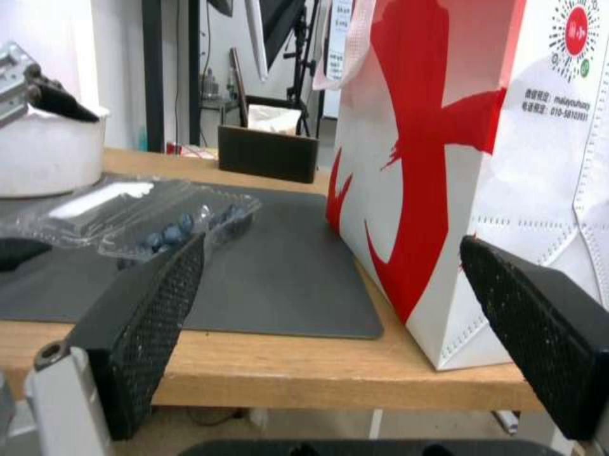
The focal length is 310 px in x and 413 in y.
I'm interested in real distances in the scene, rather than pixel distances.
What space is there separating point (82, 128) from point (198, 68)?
0.952 meters

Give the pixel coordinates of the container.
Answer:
[158, 219]

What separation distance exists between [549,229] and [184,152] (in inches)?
51.13

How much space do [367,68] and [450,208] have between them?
14.9 centimetres

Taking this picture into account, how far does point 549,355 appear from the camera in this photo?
0.077 metres

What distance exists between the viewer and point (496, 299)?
97 mm

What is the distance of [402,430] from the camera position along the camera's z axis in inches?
47.30

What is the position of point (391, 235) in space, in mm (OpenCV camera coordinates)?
(78, 3, 275)

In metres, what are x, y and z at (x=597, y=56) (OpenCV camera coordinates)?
(0.184, -0.083, 0.191)

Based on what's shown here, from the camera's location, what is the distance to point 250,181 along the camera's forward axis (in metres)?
0.667

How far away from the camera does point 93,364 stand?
68 mm

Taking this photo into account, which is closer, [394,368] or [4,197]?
[394,368]

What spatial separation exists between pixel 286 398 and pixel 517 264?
0.531 feet

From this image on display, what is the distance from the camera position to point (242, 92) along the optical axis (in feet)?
8.038

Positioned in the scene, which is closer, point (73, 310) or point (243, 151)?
point (73, 310)

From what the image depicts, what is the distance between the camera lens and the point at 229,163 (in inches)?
28.20

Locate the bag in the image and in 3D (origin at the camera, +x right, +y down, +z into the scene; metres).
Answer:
(469, 158), at (0.105, -0.036, 0.196)

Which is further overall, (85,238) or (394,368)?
(85,238)

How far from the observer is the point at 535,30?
6.85 inches
